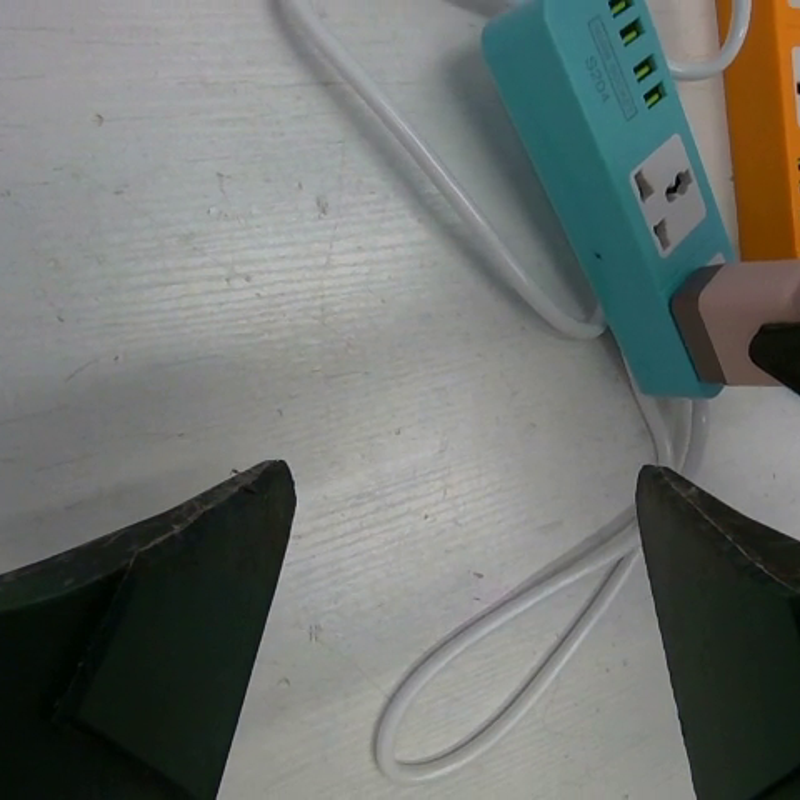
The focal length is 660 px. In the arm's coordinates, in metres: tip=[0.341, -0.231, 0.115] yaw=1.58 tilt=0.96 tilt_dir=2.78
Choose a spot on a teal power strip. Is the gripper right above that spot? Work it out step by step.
Teal power strip: at (577, 65)
Spot straight below the gripper: (347, 448)
Gap right in the picture ≈ 0.057 m
Gap up in the picture ≈ 0.122 m
Picture right, in the arm's axes = (cos(yaw), sin(yaw)) = (cos(1.58), sin(1.58)) = (-0.009, 1.000)
Picture up, in the arm's axes = (-sin(yaw), cos(yaw)) = (-1.000, -0.009)
Move = gap right × picture right + gap up × picture up = 0.057 × (-0.009, 1.000) + 0.122 × (-1.000, -0.009) = (-0.123, 0.056) m
Target = tip + move = (0.341, -0.231) + (-0.123, 0.056) = (0.218, -0.175) m
Length of the move = √((-0.123)² + 0.056²) = 0.135 m
Lined up (within 0.02 m)? 0.135 ≥ 0.02, so no
